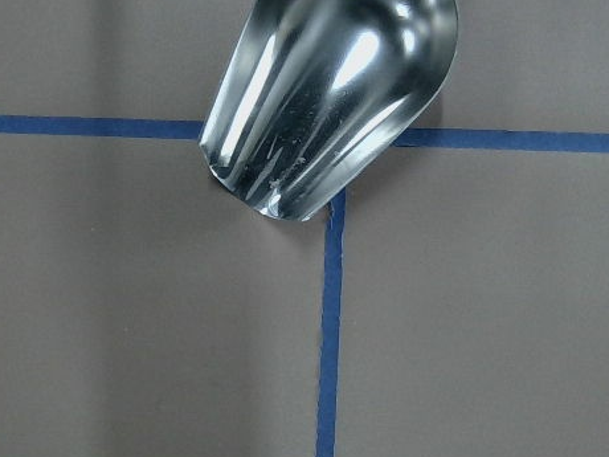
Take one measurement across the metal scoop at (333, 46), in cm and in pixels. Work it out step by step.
True size ~ 9.7 cm
Endpoints: (252, 9), (438, 94)
Apparent size = sqrt((438 - 252)**2 + (94 - 9)**2) = 205 px
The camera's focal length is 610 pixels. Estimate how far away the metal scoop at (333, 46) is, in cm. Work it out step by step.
Distance = focal length * true size / apparent size = 610 * 9.7 / 205 = 28.9 cm
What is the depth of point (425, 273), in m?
0.33
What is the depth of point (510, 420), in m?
0.32
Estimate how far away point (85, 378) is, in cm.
34.1
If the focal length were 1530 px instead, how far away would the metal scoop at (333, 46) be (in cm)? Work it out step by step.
Distance = focal length * true size / apparent size = 1530 * 9.7 / 205 = 72.4 cm
